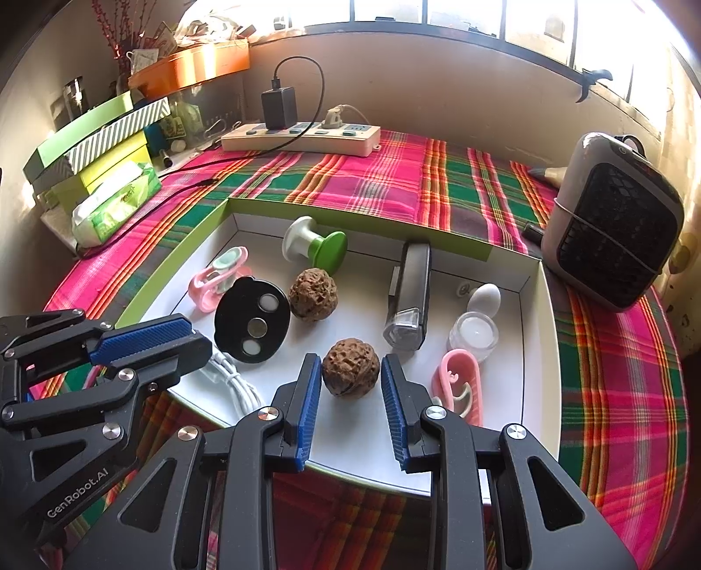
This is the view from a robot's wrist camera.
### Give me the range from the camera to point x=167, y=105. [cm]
31.2 cm from the camera.

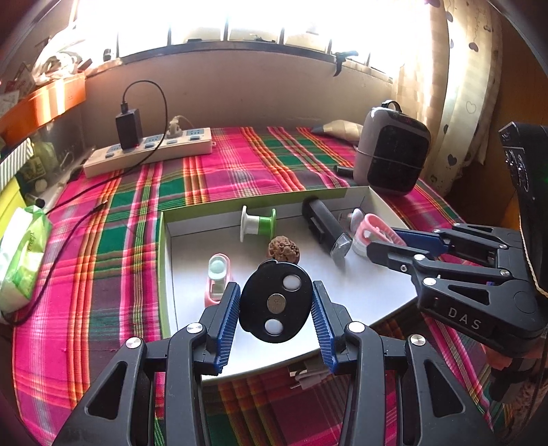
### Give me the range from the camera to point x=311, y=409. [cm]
10.8 cm from the camera.

